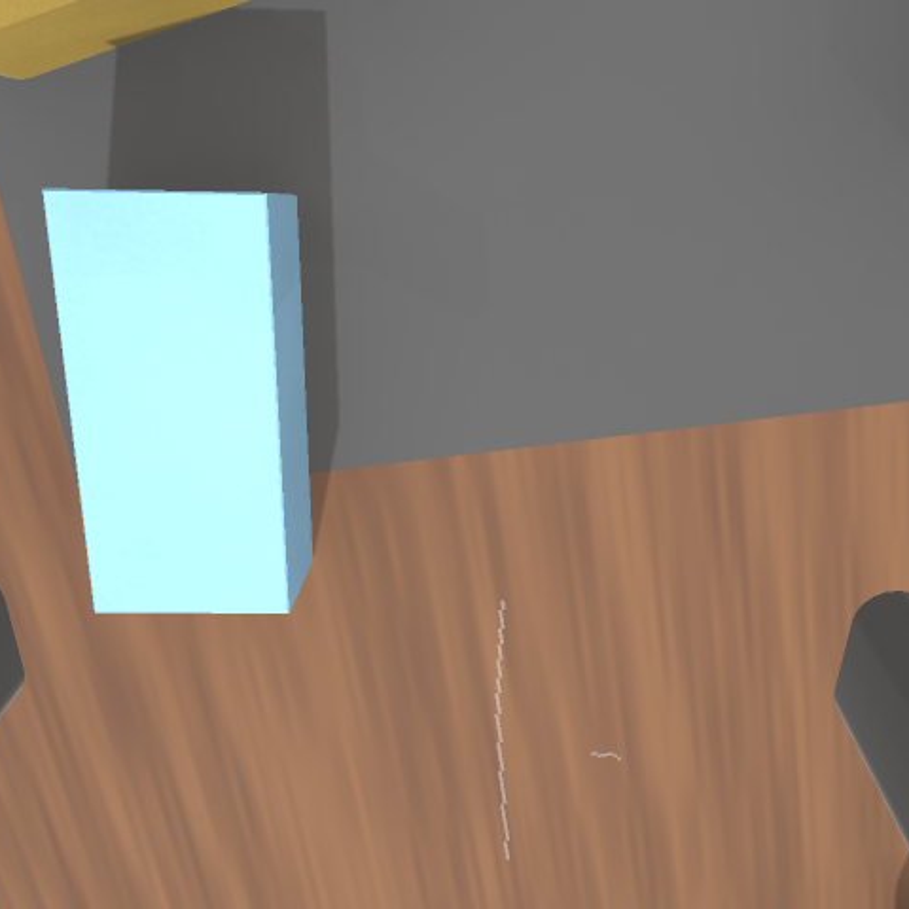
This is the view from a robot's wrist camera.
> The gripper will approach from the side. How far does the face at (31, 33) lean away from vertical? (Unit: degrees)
0
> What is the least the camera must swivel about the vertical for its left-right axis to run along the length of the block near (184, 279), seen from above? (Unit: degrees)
90
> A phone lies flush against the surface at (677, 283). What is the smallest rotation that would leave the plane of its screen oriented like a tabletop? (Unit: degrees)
0
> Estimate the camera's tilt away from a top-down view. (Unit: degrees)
16
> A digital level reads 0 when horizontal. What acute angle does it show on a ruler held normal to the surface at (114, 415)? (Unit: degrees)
90
